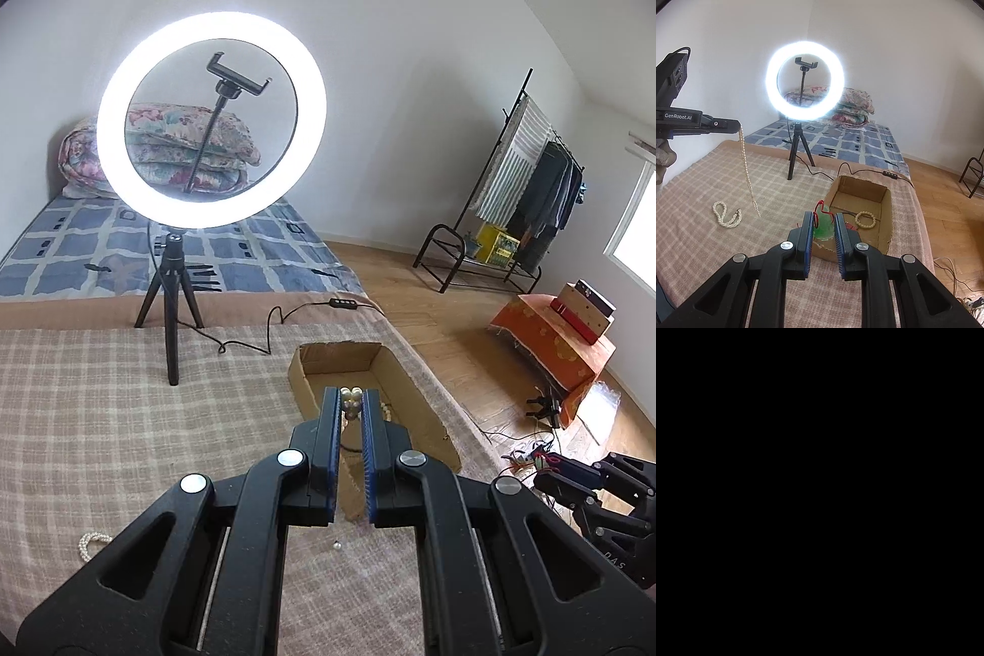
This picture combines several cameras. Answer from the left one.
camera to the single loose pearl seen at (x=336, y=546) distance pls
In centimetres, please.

29.7 centimetres

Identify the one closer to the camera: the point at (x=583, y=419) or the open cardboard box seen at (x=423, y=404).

the open cardboard box seen at (x=423, y=404)

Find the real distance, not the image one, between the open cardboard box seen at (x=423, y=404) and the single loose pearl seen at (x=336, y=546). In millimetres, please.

250 millimetres

